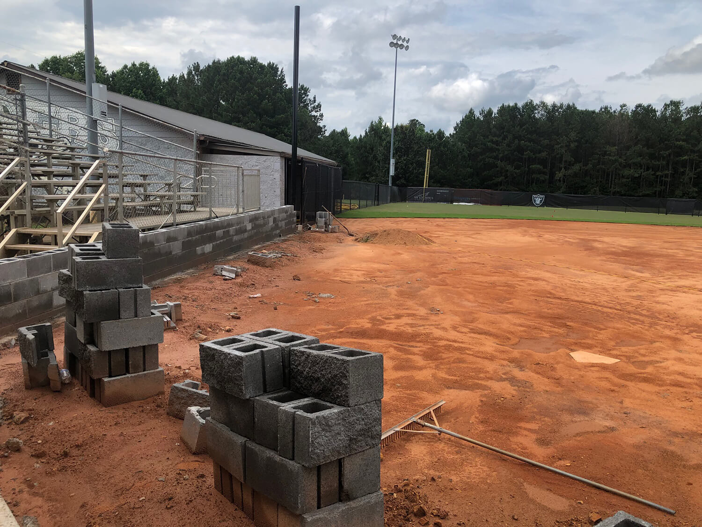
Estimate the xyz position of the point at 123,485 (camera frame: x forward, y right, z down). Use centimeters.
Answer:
(402, -171, 167)

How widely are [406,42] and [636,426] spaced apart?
175 feet

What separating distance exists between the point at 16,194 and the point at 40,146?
26.9 feet

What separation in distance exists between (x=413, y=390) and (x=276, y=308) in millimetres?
4300

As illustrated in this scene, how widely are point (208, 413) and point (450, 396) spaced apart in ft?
9.44

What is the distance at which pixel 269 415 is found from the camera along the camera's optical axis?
338 cm

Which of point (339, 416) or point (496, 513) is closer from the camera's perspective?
point (339, 416)

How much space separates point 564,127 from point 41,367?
77.8 m

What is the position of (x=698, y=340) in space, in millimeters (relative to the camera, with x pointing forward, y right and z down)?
(8938, 5818, 1285)

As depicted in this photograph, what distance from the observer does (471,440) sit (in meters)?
4.99

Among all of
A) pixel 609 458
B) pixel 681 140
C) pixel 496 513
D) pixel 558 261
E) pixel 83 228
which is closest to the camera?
pixel 496 513

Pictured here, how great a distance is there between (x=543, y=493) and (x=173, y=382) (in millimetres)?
3982

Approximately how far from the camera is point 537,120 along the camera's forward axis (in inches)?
2936

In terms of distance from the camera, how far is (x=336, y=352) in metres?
3.53

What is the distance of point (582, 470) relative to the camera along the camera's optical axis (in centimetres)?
466

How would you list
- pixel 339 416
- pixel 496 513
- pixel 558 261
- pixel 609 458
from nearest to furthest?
1. pixel 339 416
2. pixel 496 513
3. pixel 609 458
4. pixel 558 261

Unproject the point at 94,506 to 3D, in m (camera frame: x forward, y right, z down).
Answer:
(3.77, -1.81, 1.71)

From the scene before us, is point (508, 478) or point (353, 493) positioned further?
point (508, 478)

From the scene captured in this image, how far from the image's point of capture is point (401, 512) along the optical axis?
388 centimetres

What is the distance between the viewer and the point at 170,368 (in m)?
6.48

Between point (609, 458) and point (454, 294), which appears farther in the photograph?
point (454, 294)

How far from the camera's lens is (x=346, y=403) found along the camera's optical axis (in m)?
3.26

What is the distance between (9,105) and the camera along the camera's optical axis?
21766 mm
